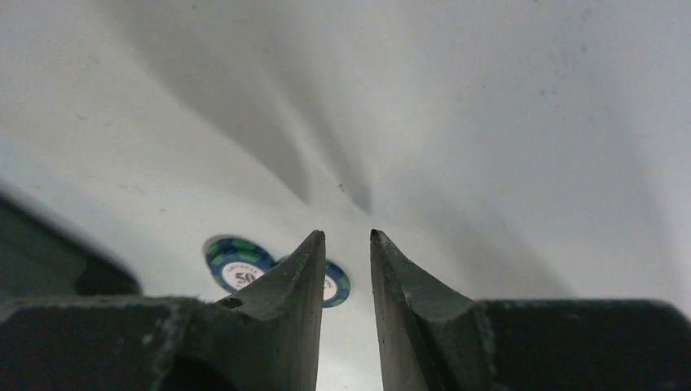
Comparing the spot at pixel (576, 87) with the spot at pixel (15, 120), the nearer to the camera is the spot at pixel (576, 87).
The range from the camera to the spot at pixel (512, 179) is 5 inches.
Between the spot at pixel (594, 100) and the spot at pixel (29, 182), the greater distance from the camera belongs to the spot at pixel (29, 182).
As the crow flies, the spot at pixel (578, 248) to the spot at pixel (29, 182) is 10 inches.
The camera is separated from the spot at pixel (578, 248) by 6 inches.
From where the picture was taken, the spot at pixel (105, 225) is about 7 inches away.
